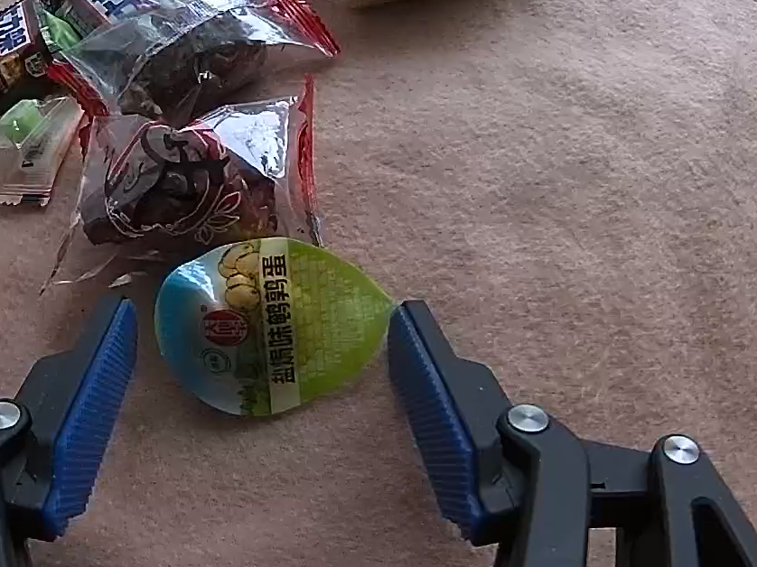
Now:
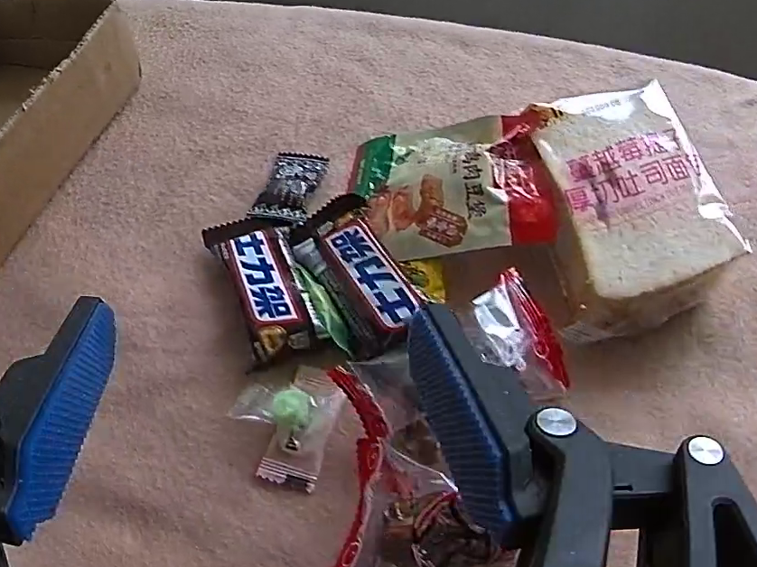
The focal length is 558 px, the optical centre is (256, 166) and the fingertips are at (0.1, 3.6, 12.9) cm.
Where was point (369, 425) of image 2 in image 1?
[90, 112]
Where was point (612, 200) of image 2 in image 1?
out of view
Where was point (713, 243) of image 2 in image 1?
out of view
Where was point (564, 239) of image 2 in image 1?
out of view
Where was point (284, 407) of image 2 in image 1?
[12, 122]
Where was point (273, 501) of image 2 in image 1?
[11, 227]
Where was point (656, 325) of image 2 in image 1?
out of view
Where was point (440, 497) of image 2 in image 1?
[137, 134]
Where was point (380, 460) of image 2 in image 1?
[97, 138]
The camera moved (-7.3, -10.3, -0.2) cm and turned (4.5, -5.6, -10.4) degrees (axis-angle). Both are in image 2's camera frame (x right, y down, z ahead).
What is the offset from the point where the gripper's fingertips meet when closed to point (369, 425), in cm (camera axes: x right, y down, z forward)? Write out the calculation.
Match in image 1: (90, 112)
Lens distortion: too large to triangulate
Estimated depth ≈ 18.0 cm
Right of the camera ≈ 4.0 cm
Down from the camera ≈ 9.2 cm
Offset = (right, down, depth) − fingertips = (4.0, 9.2, 18.0) − (0.1, 3.6, 12.9) = (3.9, 5.6, 5.1) cm
Between the fingers? no
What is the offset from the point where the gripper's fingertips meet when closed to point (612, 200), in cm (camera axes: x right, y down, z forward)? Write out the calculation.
Match in image 1: out of view, so can't triangulate
Estimated depth ≈ 20.1 cm
Right of the camera ≈ 15.0 cm
Down from the camera ≈ 1.5 cm
Offset = (right, down, depth) − fingertips = (15.0, 1.5, 20.1) − (0.1, 3.6, 12.9) = (14.9, -2.1, 7.2) cm
Between the fingers? no
